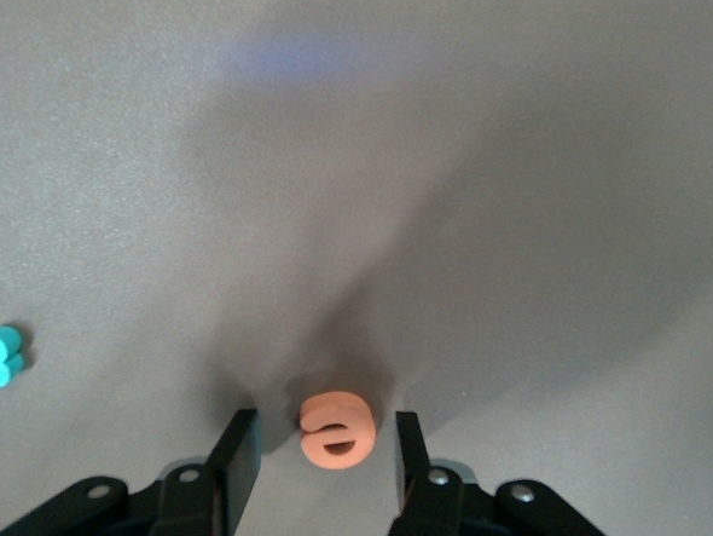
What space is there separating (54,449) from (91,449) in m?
0.01

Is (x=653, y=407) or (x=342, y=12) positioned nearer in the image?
(x=342, y=12)

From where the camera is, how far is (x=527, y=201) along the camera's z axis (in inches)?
5.67

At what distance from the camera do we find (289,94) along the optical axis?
0.420ft

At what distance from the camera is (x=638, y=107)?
0.14 metres

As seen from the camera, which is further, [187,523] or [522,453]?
[522,453]

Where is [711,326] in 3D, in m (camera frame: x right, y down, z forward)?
(0.127, 0.021, 0.164)

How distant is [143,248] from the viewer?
13.5 centimetres

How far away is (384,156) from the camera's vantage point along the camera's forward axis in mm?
135

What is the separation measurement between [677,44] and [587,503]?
165 mm

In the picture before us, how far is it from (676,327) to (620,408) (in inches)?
1.39

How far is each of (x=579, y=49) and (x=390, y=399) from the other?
122 mm

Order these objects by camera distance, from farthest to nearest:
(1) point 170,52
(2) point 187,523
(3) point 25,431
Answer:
(3) point 25,431
(1) point 170,52
(2) point 187,523

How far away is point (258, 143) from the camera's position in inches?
5.14

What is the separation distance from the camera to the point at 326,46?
0.13m

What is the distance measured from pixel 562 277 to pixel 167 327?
127mm

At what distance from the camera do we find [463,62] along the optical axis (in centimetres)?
13.0

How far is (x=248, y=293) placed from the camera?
142 millimetres

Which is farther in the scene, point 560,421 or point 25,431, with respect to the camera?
point 560,421

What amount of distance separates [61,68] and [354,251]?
0.301 feet

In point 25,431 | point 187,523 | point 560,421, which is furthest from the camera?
point 560,421

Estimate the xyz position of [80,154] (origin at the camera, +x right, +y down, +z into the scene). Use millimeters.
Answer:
(-75, -31, 127)

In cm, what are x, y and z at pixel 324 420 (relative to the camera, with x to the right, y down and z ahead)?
(-1.0, 4.9, 15.0)
